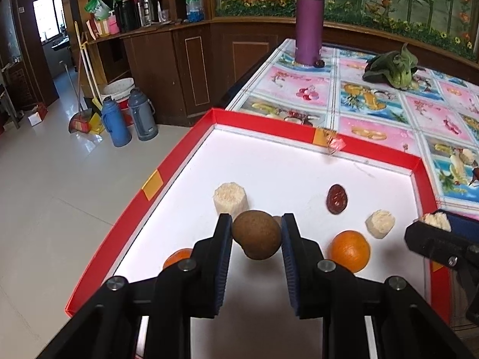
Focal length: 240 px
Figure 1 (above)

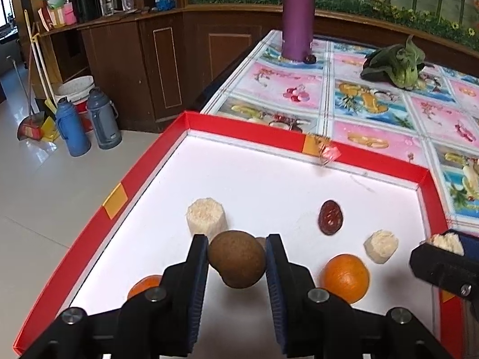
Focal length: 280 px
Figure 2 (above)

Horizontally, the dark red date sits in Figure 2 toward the right.
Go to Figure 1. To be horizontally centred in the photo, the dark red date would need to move left.
